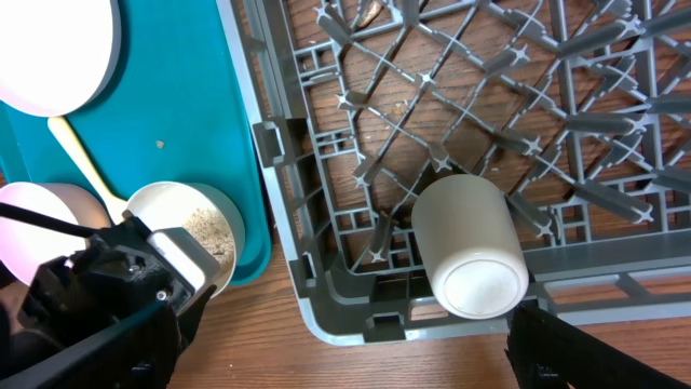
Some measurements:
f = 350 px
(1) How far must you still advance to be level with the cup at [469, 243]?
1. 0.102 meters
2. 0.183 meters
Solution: 1
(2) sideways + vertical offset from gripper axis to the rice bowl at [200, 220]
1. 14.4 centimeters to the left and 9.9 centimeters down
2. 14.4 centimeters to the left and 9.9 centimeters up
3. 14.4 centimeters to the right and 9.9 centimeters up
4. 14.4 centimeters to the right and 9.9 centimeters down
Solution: 1
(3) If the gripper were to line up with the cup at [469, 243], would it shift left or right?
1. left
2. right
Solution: 2
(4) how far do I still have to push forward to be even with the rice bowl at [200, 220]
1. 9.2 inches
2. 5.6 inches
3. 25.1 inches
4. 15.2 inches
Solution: 1
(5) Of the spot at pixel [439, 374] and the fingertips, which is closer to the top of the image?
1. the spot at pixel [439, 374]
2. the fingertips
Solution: 2
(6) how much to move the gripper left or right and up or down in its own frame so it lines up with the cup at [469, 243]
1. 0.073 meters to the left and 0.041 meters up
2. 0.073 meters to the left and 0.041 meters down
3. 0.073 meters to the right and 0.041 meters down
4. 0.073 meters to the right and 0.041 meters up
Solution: 3
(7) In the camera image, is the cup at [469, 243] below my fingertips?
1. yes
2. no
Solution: 2
